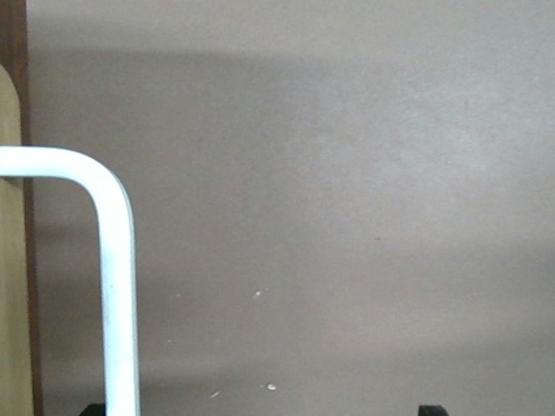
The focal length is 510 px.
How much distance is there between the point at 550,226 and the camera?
0.304 meters

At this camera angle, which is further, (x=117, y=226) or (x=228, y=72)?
(x=228, y=72)

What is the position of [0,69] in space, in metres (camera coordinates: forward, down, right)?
(0.144, -0.037, -0.075)

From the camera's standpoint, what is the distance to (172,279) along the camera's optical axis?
0.927 feet

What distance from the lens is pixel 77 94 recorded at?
0.279 metres

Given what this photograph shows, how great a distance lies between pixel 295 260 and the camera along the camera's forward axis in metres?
0.289

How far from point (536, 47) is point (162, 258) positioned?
254 millimetres

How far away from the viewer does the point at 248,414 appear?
28.6cm

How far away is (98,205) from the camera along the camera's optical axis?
0.129 metres

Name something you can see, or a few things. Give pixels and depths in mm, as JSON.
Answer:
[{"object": "white handle", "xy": [115, 320], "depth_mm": 125}]

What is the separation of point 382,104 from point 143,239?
0.155 m

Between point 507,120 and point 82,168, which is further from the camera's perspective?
point 507,120

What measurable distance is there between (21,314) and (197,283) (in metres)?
0.146

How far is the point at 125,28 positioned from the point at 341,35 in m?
0.118

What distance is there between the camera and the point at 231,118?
0.286 meters

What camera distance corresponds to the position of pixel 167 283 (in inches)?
11.11

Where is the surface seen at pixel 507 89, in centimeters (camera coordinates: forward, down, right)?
(30.2, -7.1, 13.8)
